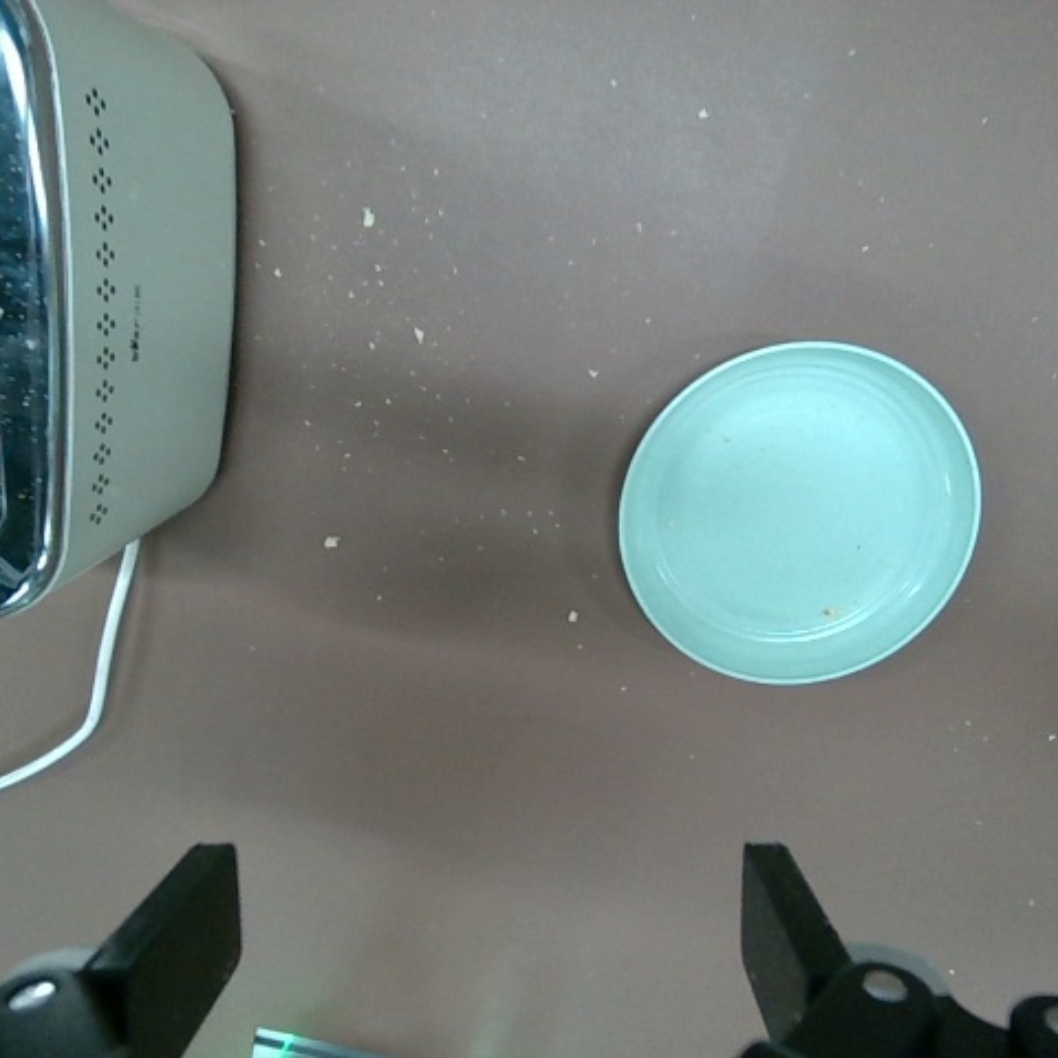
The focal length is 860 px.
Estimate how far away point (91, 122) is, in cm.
30.3
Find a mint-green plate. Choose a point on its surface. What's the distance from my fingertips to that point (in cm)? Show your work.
Where the fingertips would meet: at (494, 861), depth ≈ 16.4 cm
Mint-green plate: at (801, 501), depth ≈ 48.8 cm
Forward = object depth - fingertip depth = 48.8 - 16.4 = 32.4 cm
Right of the fingertips ≈ 15.5 cm
Down from the fingertips ≈ -8.4 cm
Distance = sqrt(forward^2 + right^2 + down^2) = sqrt(32.4^2 + 15.5^2 + (-8.4)^2) = 36.9 cm
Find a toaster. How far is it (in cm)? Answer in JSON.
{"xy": [38, 170], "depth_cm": 28.2}
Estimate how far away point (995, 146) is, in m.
0.430
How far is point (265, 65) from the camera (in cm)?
43.1
